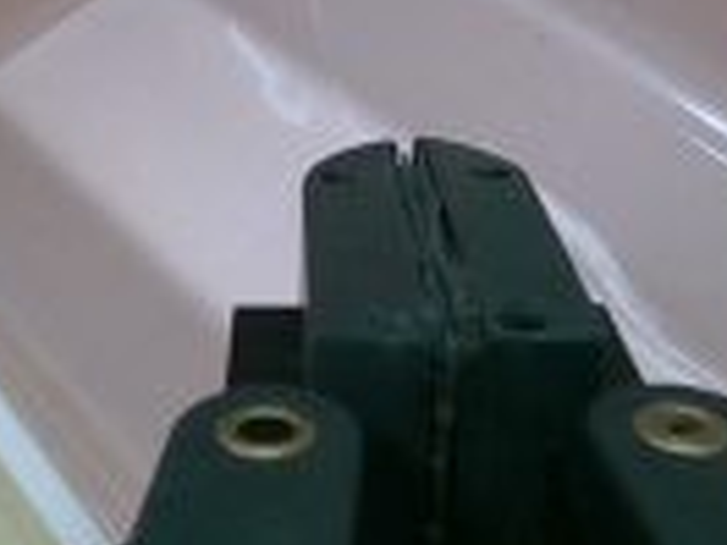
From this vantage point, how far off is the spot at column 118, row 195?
26.2 cm
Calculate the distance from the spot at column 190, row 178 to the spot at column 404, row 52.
5.8 cm
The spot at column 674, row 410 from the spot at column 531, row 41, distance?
20.7 cm
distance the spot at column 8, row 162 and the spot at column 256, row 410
21.3 cm
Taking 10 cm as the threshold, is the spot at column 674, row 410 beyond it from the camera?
Nope
